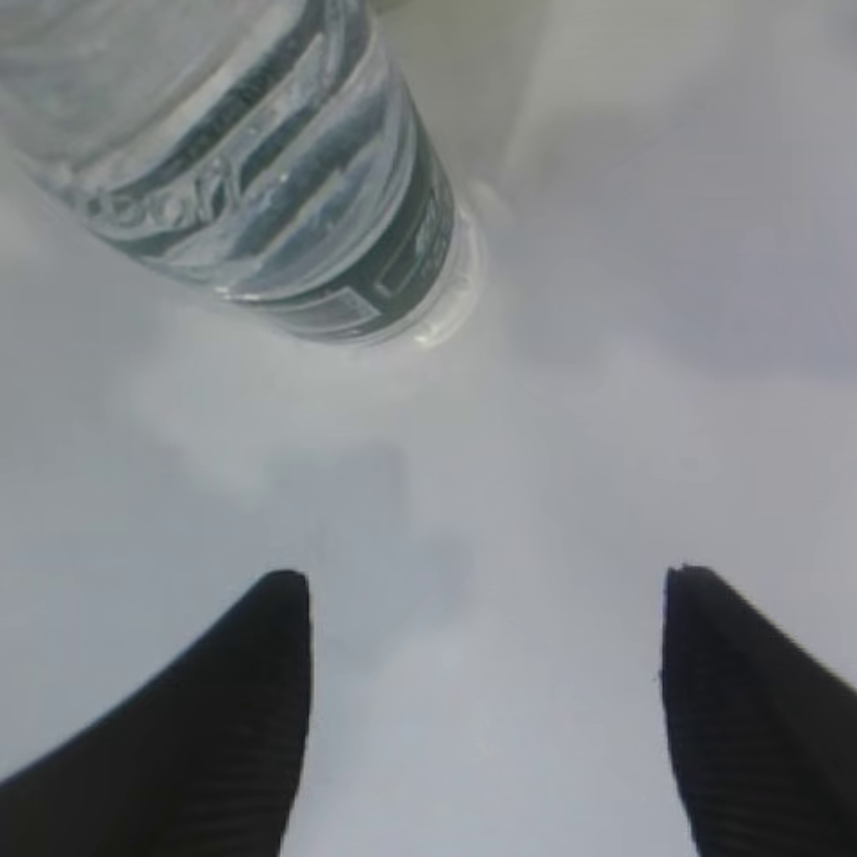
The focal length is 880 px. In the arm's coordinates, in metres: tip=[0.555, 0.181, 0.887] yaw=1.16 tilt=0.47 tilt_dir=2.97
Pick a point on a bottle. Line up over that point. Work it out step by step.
Bottle: at (232, 141)
Going straight down, the gripper lands at: (531, 554)
Offset right in the image ≈ -0.036 m
Offset up in the image ≈ 0.067 m
Image right, in the arm's axes = (cos(yaw), sin(yaw)) = (cos(1.16), sin(1.16)) = (0.399, 0.917)
Image up, in the arm's axes = (-sin(yaw), cos(yaw)) = (-0.917, 0.399)
Move = offset right × image right + offset up × image up = -0.036 × (0.399, 0.917) + 0.067 × (-0.917, 0.399) = (-0.076, -0.006) m
Goal = tip + move = (0.555, 0.181) + (-0.076, -0.006) = (0.479, 0.175) m
Distance to move = √((-0.076)² + (-0.006)²) = 0.076 m
Lined up to begin with (within 0.02 m)? 0.076 ≥ 0.02, so no
